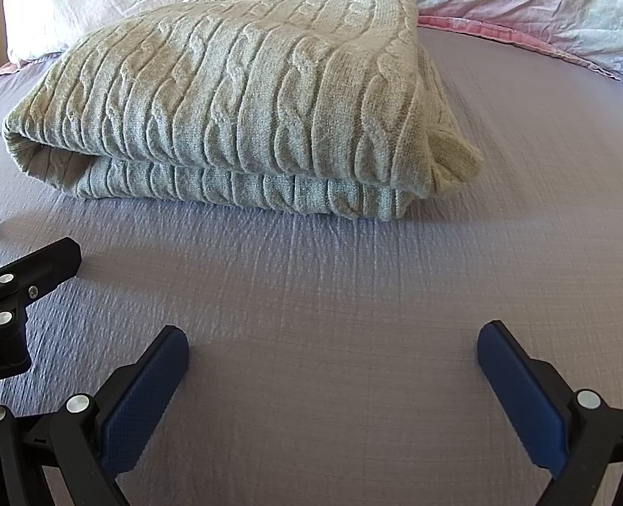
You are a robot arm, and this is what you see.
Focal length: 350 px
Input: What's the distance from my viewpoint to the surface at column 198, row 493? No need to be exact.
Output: 9 cm
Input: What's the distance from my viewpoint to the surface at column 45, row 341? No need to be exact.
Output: 12 cm
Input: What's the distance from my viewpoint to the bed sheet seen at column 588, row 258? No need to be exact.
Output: 13 cm
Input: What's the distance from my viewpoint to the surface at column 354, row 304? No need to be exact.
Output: 12 cm
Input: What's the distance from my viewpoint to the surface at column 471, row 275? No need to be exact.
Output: 13 cm
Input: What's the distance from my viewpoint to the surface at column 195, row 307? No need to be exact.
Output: 13 cm
